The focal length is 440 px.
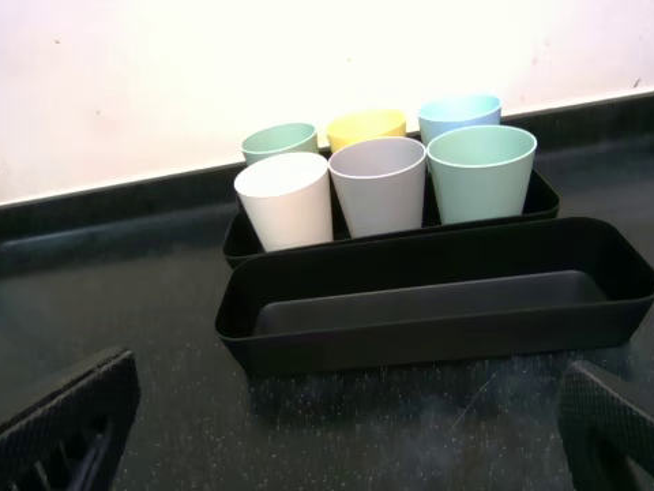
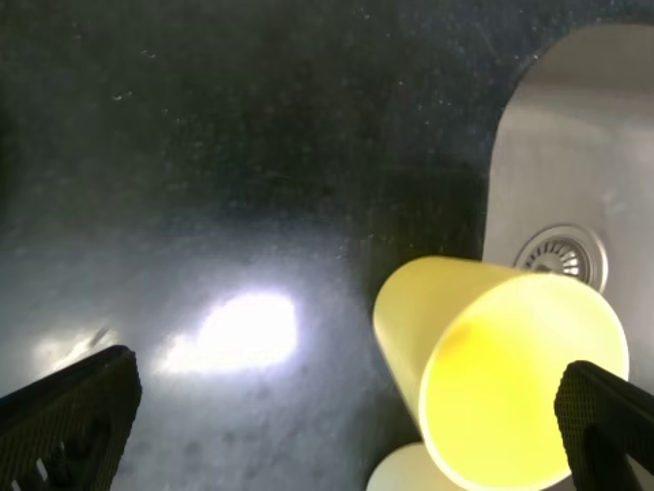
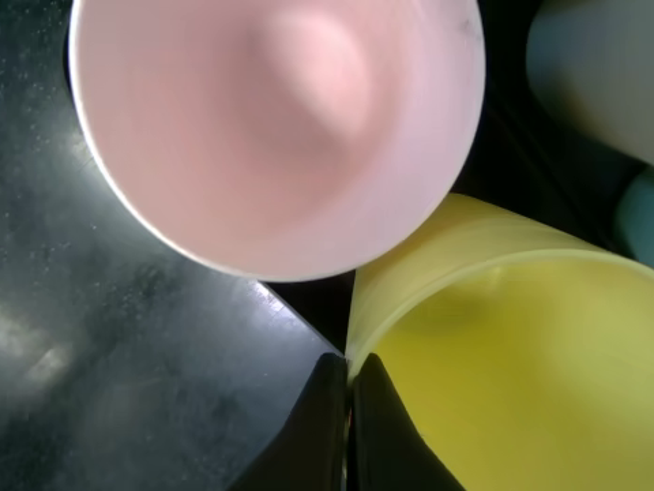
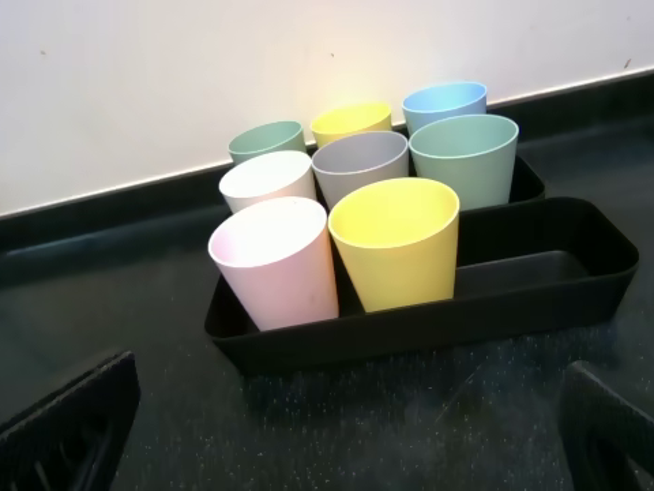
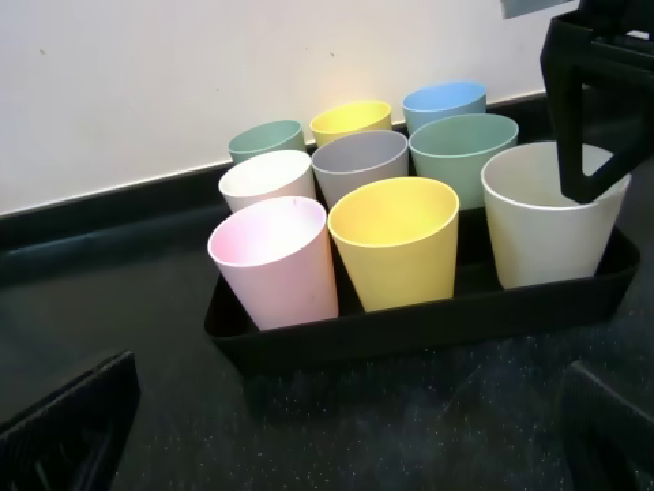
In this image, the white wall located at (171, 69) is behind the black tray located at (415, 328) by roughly 19 cm.
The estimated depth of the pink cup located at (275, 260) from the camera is 24 cm.
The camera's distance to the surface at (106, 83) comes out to 46 cm.
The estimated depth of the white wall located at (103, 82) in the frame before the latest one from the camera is 45 cm.
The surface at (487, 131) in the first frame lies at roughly 36 cm from the camera.
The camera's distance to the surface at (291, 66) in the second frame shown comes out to 19 cm.
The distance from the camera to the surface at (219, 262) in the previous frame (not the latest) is 26 cm.
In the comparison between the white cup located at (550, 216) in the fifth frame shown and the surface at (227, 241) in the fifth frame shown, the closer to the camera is the white cup located at (550, 216) in the fifth frame shown.
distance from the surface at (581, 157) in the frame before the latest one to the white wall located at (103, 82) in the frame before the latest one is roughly 49 cm
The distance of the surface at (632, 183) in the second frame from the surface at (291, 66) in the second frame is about 20 cm.
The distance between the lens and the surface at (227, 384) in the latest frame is 29 cm.
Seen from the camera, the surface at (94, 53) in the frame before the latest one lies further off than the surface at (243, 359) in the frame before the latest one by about 16 cm.
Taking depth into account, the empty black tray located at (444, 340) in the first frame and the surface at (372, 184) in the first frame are 12 cm apart.
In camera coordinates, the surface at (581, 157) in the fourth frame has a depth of 43 cm.
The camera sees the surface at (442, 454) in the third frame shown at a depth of 12 cm.
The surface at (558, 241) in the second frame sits 24 cm from the camera.
